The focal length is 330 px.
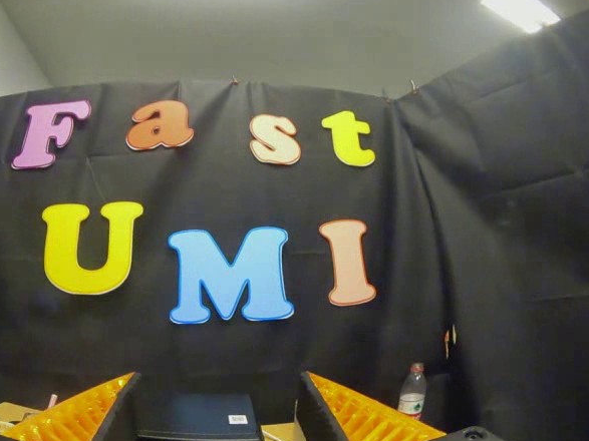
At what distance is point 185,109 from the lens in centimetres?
106.3

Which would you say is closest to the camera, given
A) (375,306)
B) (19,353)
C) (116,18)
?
(19,353)

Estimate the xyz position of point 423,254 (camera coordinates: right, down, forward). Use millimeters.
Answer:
(435, 116, 1033)

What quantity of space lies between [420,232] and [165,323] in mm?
867

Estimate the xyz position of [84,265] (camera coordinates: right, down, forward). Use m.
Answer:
(-0.589, 0.137, 0.788)

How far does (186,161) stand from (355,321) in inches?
30.93

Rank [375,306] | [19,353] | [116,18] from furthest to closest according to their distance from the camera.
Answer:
[116,18], [375,306], [19,353]

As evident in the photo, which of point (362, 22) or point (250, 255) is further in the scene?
point (362, 22)

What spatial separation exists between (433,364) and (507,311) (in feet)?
1.046

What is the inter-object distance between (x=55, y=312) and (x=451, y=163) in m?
1.354

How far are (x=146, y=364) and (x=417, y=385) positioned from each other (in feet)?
2.293

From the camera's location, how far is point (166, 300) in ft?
2.713

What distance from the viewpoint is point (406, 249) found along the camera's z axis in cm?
106.0

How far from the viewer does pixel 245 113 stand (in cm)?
113.0

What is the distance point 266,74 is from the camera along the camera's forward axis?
7.834 feet

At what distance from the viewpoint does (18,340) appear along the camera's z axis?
0.635m

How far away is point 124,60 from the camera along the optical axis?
7.088ft

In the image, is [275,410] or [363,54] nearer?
[275,410]

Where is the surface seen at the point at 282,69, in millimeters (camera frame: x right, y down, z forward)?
(-37, -1379, 2372)

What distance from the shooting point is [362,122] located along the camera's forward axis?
1259 mm

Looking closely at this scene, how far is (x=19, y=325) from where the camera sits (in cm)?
65.3

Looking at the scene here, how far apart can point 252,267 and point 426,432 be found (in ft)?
2.851
